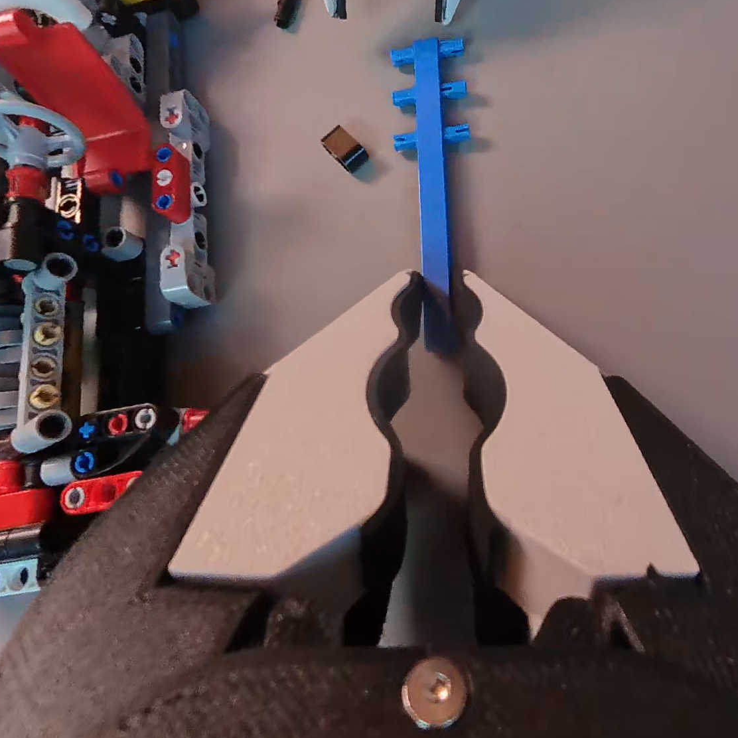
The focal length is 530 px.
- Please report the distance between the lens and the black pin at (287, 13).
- 18.4 cm
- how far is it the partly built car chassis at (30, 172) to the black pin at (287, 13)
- 10.5 cm
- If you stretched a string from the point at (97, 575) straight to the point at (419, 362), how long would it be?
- 9.8 cm
